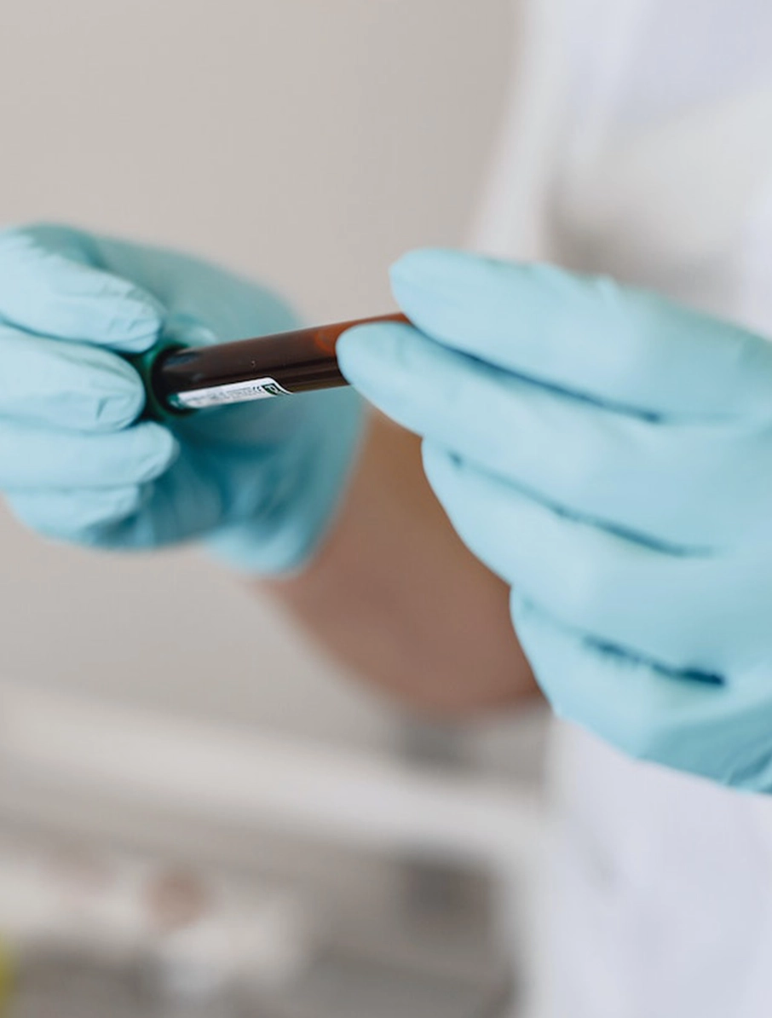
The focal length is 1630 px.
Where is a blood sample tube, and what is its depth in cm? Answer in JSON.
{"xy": [247, 367], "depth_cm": 37.9}
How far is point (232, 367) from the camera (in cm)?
38.4
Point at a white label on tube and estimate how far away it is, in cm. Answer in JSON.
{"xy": [227, 394], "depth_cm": 38.6}
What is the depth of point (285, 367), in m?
0.370
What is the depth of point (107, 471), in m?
0.420
